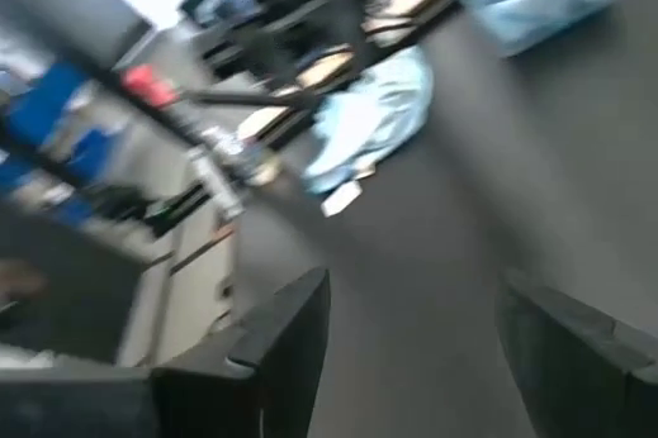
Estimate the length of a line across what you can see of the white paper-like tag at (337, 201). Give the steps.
Actual span ≈ 6.9 cm
Endpoints: (324, 215), (356, 182)
Apparent span = √((356 − 324)² + (215 − 182)²) = 46 px
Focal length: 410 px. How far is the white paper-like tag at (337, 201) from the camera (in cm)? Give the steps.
Distance = focal length × actual span / apparent span = 410 × 6.9 / 46 = 61.5 cm
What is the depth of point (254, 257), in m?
0.671
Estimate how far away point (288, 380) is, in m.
0.070
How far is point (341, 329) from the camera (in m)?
0.486
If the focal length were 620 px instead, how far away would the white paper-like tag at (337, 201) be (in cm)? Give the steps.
Distance = focal length × actual span / apparent span = 620 × 6.9 / 46 = 93.0 cm
